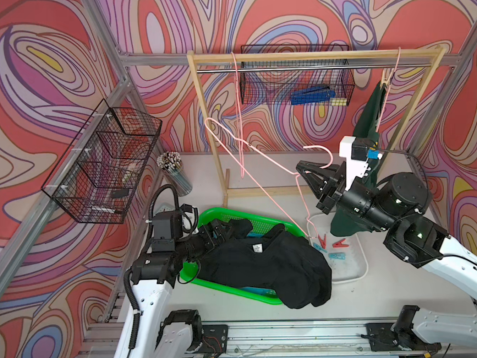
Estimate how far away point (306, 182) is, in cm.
52.2
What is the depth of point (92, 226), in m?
0.803
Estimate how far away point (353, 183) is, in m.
0.482
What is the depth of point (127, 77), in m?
0.936
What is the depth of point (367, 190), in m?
0.485
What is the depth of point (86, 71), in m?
0.773
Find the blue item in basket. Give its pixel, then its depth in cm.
(306, 96), 83.6 cm
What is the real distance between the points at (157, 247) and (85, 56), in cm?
63.0
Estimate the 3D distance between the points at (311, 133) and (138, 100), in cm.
73.0
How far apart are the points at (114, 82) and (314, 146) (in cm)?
81.7
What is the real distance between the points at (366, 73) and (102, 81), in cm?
91.9
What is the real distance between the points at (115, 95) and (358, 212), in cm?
87.3
